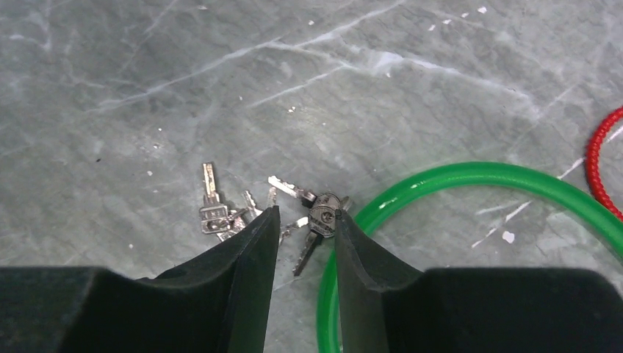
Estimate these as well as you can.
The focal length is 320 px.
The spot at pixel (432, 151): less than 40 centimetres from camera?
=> yep
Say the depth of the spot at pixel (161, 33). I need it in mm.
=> 181 millimetres
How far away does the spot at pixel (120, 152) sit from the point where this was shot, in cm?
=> 18.4 centimetres
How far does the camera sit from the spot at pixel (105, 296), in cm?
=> 3.4 centimetres
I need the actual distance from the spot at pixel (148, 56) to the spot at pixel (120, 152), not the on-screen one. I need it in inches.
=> 2.3 inches
